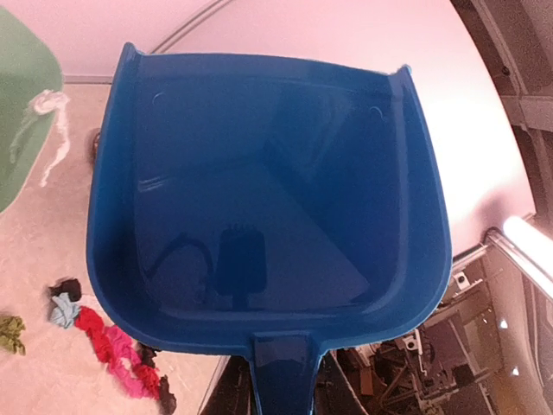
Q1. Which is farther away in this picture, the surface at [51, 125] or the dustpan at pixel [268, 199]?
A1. surface at [51, 125]

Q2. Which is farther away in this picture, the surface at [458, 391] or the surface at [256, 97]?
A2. surface at [458, 391]

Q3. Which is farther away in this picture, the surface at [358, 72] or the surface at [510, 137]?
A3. surface at [510, 137]

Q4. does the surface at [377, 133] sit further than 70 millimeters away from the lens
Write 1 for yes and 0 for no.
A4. 1

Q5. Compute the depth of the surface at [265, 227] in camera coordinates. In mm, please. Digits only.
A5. 103

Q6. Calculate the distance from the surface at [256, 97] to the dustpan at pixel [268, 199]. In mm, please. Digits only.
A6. 40

